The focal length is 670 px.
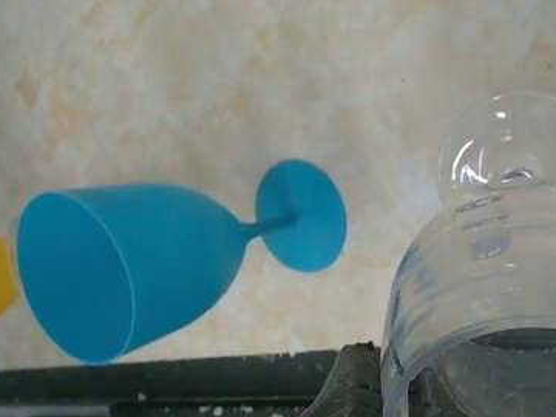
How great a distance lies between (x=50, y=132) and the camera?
609 millimetres

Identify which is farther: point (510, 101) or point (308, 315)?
point (308, 315)

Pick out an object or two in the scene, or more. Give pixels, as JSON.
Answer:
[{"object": "clear glass", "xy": [539, 335]}]

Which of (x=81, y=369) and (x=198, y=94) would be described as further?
(x=81, y=369)

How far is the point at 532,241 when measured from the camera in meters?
0.13

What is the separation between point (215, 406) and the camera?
1.782 ft

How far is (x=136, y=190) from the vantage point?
0.34 m

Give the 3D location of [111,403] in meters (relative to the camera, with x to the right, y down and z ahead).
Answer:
(-0.148, 0.179, 0.637)

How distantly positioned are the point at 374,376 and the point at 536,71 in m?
0.26

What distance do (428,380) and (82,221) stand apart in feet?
0.88

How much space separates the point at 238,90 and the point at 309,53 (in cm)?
6.5

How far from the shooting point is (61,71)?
581 millimetres

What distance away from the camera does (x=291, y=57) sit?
1.409 ft

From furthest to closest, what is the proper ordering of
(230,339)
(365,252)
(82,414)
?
(82,414) → (230,339) → (365,252)

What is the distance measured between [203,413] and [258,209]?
19.1 centimetres

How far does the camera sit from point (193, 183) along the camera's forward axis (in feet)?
1.67

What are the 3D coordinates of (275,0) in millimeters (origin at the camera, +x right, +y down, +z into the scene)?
(1, -127, 429)

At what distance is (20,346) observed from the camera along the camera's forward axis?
28.37 inches
